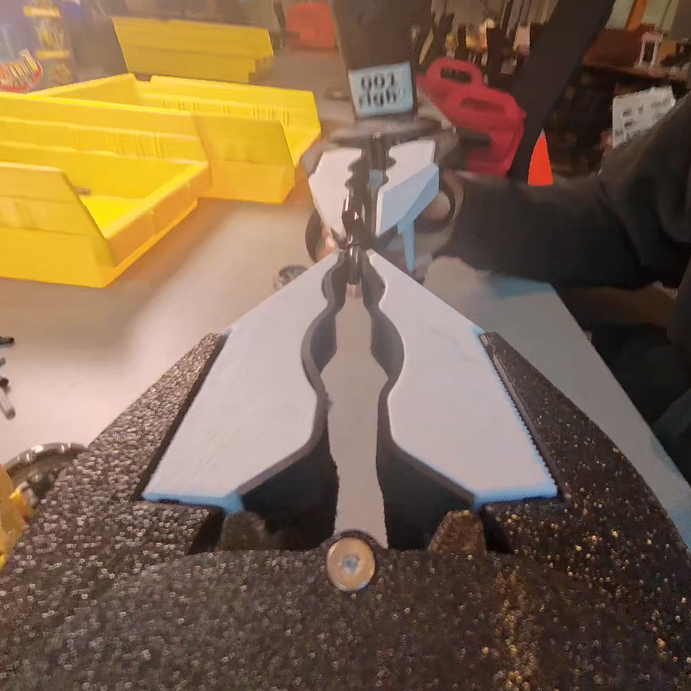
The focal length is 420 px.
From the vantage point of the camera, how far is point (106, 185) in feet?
1.59

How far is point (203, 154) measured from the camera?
0.45 m

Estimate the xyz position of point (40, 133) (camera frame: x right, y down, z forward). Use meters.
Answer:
(-0.338, -0.238, 0.458)

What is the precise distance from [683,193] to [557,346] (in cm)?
15.5

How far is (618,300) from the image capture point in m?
0.47

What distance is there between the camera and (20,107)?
0.45 metres

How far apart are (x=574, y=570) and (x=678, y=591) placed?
0.01 metres

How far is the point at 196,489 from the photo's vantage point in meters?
0.07

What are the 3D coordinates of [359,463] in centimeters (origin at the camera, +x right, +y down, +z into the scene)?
(0.9, 6.2, 23.6)

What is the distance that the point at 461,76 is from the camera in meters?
1.22

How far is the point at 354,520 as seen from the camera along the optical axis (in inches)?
8.35

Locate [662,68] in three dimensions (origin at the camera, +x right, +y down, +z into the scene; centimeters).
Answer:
(221.0, -192.6, 261.2)

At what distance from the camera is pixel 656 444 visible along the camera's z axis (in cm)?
25.4

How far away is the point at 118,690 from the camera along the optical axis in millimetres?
47
